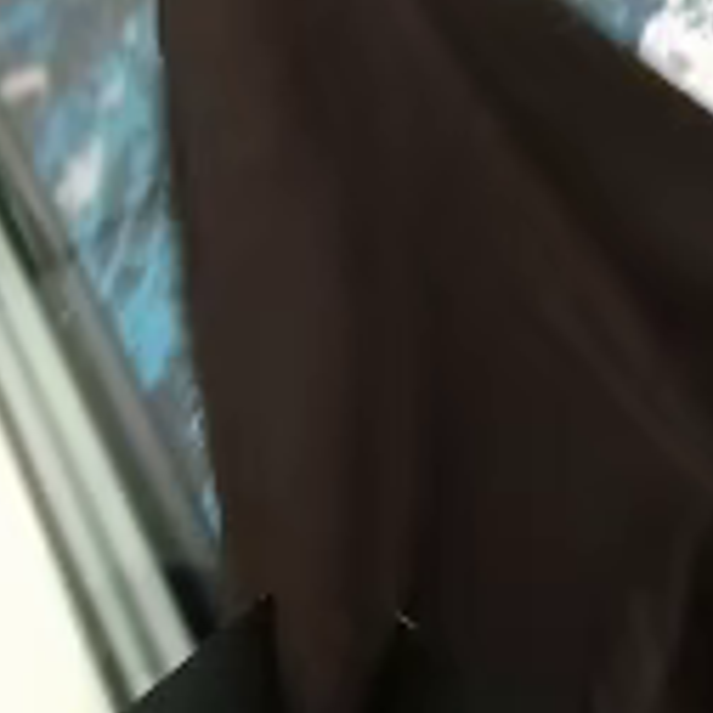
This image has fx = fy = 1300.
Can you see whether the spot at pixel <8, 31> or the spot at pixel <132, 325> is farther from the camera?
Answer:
the spot at pixel <8, 31>
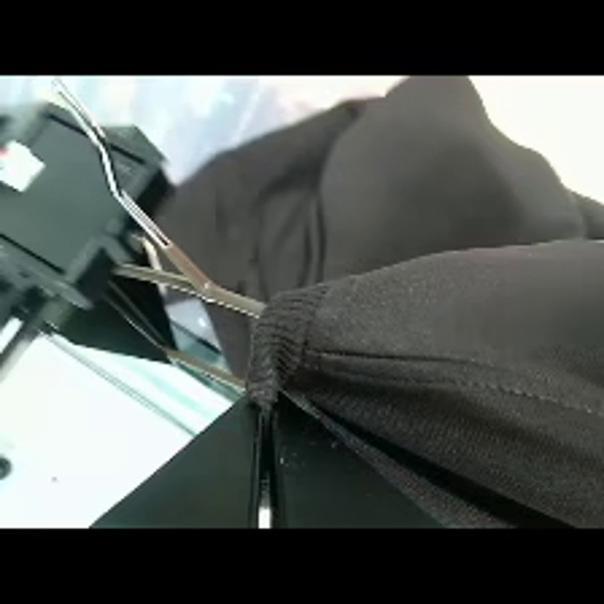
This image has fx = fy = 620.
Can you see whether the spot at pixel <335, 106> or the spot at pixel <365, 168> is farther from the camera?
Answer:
the spot at pixel <335, 106>
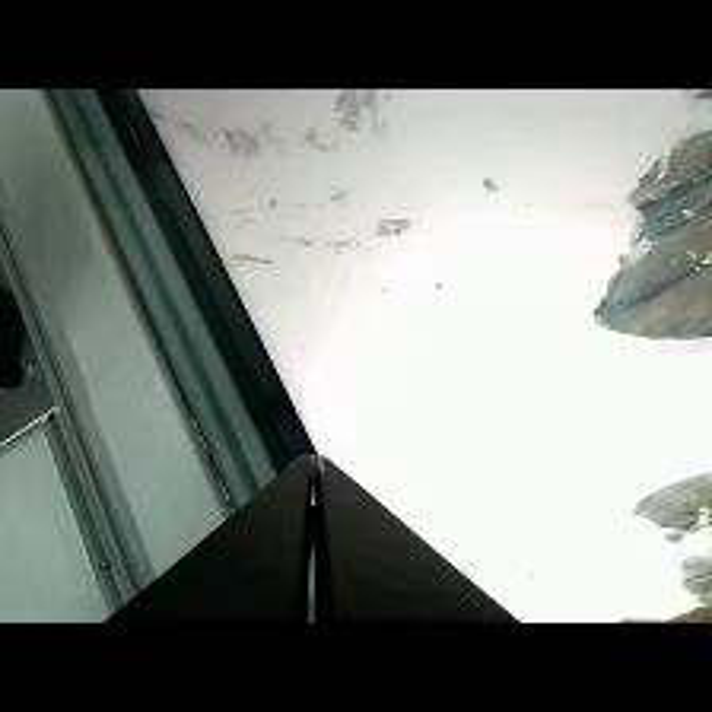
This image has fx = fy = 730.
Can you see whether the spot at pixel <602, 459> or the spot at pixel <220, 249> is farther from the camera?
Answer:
the spot at pixel <220, 249>
